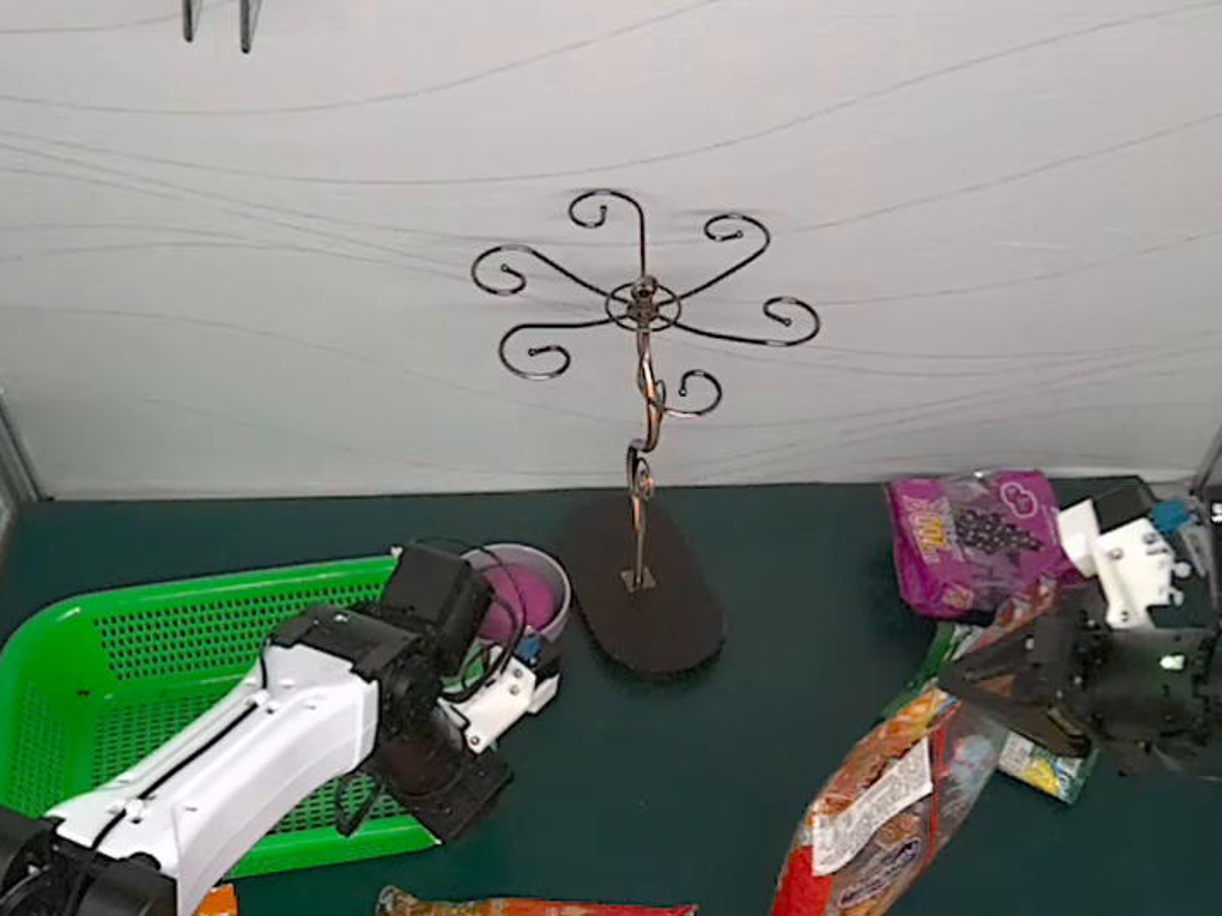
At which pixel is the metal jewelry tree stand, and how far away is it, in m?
(643, 580), 1.145 m
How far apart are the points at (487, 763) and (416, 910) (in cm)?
16.7
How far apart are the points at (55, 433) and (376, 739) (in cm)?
70.7
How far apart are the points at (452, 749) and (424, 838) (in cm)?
6.3
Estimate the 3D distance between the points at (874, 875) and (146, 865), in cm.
45.3
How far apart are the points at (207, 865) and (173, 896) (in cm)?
5.1
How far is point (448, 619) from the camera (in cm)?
75.4
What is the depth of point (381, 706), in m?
0.638
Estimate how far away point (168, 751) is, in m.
0.556
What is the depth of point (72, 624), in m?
1.018
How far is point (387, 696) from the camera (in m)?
0.650
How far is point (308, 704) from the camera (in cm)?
60.5
